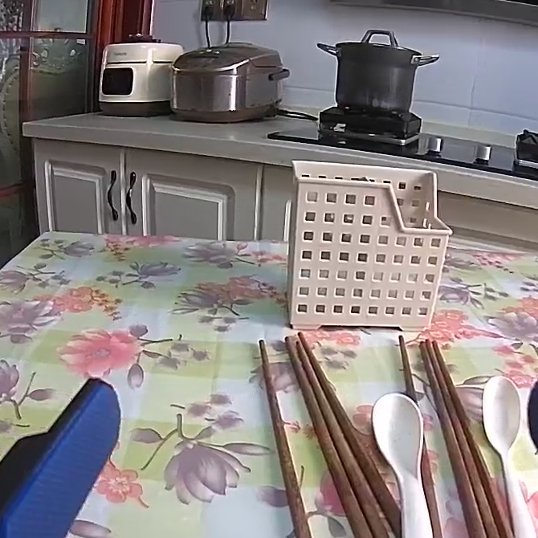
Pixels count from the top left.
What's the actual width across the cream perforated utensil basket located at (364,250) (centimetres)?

~14.5 cm.

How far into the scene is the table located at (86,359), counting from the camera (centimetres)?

~37.8 cm.

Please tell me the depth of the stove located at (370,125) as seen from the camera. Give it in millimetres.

~1117 mm.

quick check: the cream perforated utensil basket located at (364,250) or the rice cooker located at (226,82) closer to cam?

The cream perforated utensil basket.

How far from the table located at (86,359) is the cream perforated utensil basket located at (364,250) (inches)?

~10.4 in.

